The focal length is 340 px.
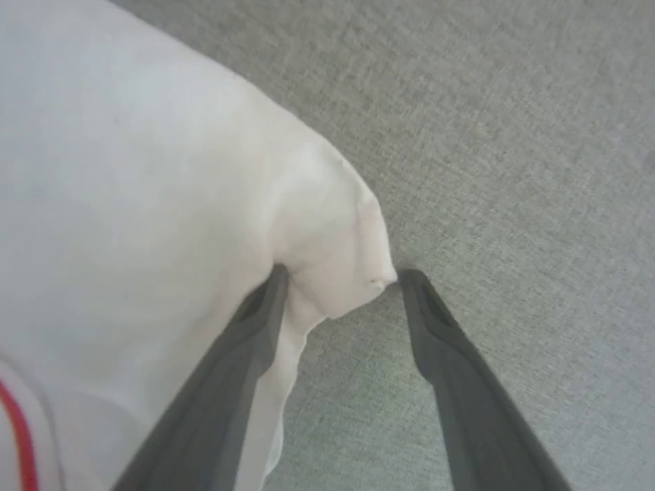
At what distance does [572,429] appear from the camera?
0.425ft

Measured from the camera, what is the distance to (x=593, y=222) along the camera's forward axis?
109mm

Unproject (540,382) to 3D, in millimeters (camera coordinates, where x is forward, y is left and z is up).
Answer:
(118, -77, -49)

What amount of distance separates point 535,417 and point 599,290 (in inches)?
2.05

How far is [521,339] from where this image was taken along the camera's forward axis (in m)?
0.11

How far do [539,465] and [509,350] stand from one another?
64mm

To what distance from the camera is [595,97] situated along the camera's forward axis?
99 mm

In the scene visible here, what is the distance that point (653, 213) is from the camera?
116 mm

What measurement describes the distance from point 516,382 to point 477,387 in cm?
6.1

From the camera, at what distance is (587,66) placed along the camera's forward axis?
9.6 cm

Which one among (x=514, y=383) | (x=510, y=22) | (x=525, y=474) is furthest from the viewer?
(x=514, y=383)

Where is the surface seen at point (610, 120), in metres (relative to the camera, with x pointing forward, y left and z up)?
(0.102, -0.090, 0.040)

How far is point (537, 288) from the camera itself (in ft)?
0.36

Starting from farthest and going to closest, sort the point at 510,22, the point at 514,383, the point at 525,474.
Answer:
1. the point at 514,383
2. the point at 510,22
3. the point at 525,474

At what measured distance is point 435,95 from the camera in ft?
0.29

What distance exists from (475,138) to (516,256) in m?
0.04

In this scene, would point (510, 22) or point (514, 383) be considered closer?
point (510, 22)

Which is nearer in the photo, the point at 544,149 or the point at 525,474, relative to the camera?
the point at 525,474

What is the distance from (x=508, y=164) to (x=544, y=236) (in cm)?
2.7

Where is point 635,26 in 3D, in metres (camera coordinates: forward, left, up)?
(0.098, -0.097, 0.069)

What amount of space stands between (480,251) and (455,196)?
0.064 ft

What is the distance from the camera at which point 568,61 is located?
0.09 metres

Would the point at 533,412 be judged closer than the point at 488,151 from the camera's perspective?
No
